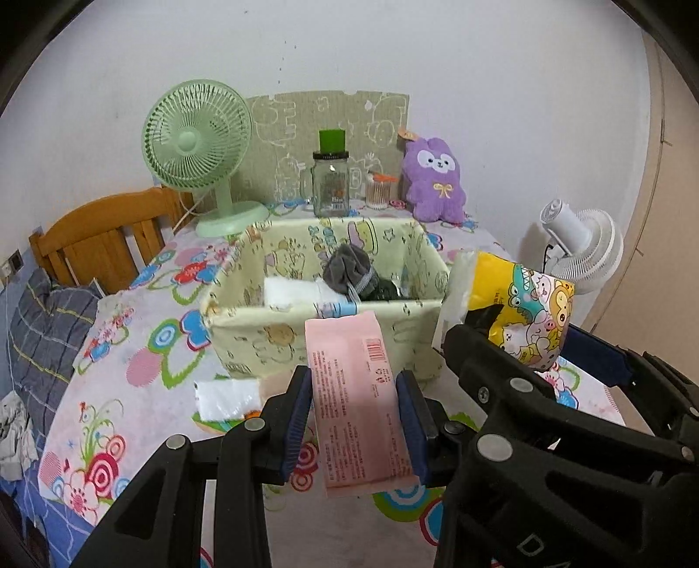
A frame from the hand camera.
Q: Which one's nearer, the spot at pixel (393, 469) or the spot at pixel (316, 245)?
A: The spot at pixel (393, 469) is closer.
Q: Which is the more faraway one, the spot at pixel (305, 284) or the spot at pixel (453, 406)?
A: Farther: the spot at pixel (305, 284)
Q: Please determine whether the spot at pixel (258, 145) is closer to the camera than the spot at pixel (219, 136).
A: No
Q: Estimate, in the real 3D scene, the distance from the spot at pixel (242, 405) to the spot at pixel (453, 406).
A: They're about 18.3 centimeters apart.
Q: I'm wondering how far the spot at pixel (219, 136) is from the spot at pixel (305, 284).
A: Somewhere around 32.5 centimeters.
Q: what is distance of the spot at pixel (242, 405) to the camera
A: It's 18.3 centimeters away.
Q: Could you work out the distance between the spot at pixel (258, 145) and the spot at pixel (393, 469)?
A: approx 68.8 centimeters
